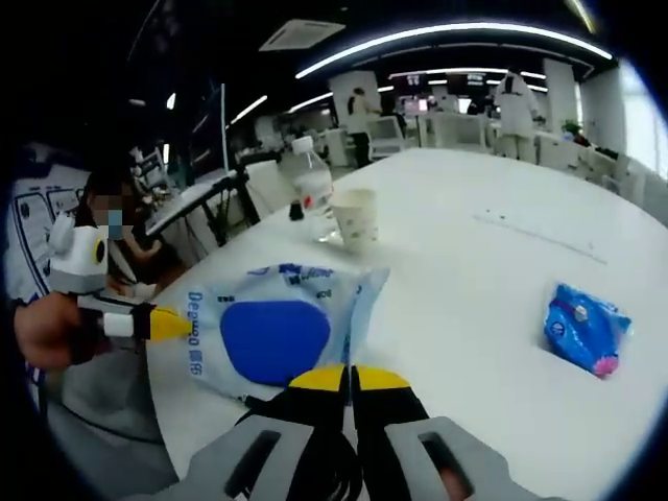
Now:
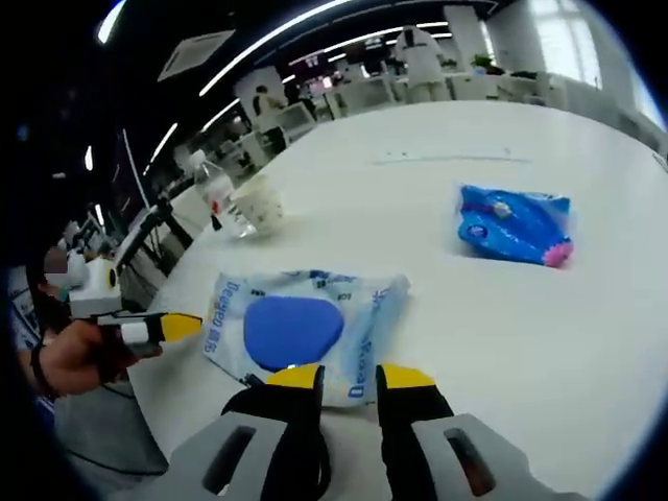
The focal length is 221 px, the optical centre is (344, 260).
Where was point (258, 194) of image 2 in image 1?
[362, 211]
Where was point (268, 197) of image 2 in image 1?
[371, 218]
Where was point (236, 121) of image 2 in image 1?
[324, 113]
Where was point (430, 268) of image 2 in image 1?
[510, 351]
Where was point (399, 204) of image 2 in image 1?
[494, 272]
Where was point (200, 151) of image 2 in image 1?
[306, 139]
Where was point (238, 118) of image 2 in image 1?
[327, 111]
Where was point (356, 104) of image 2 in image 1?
[447, 137]
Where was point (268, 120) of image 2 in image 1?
[358, 123]
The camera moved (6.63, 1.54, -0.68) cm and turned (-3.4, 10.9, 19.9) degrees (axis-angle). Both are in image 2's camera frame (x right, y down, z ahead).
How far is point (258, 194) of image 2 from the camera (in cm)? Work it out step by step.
Match in image 1: (362, 211)
Lens distortion: too large to triangulate
Estimated depth ≈ 28.3 cm
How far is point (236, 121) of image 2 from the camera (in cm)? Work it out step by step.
Match in image 1: (324, 113)
Lens distortion: too large to triangulate
Estimated depth ≈ 395.9 cm
